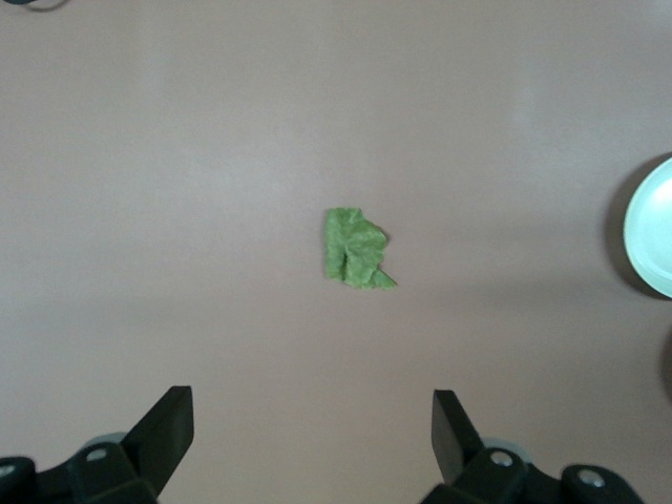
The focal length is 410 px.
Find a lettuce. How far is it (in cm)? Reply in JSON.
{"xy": [357, 249], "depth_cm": 56.2}
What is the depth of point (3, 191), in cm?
62.9
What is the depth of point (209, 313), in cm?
61.6
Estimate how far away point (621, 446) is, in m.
0.575
